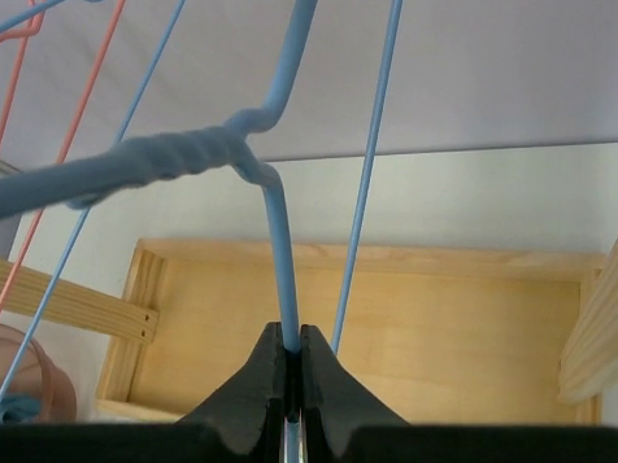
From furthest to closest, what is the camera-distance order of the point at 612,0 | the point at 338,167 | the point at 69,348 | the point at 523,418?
the point at 69,348 > the point at 338,167 > the point at 523,418 > the point at 612,0

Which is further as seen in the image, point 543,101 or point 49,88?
point 49,88

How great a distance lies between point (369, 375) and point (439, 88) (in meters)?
0.319

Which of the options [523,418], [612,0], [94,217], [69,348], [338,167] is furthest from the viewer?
[94,217]

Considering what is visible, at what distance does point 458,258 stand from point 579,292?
0.415 feet

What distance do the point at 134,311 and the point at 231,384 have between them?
610 millimetres

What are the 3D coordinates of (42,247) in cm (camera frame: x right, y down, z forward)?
(-45.4, 2.7, 85.1)

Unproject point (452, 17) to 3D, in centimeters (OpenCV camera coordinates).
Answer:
(12.1, -18.0, 44.1)

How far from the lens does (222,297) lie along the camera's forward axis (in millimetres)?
678

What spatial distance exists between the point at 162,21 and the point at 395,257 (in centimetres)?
33.6

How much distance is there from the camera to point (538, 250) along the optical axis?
1.843 feet

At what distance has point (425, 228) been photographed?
0.618 metres

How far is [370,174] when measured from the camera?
0.654 meters

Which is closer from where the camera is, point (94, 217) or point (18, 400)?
point (18, 400)

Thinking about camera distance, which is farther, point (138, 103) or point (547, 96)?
point (138, 103)

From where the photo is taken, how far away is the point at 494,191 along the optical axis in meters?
0.605

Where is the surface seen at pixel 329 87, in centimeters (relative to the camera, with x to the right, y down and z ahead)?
(2.1, -15.4, 55.9)

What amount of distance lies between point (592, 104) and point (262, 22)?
0.337m

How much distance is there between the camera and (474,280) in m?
0.567

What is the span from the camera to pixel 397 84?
53.9 centimetres

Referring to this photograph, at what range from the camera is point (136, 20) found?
1.631 feet

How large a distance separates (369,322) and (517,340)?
0.530 ft

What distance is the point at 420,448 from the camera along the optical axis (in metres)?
0.032
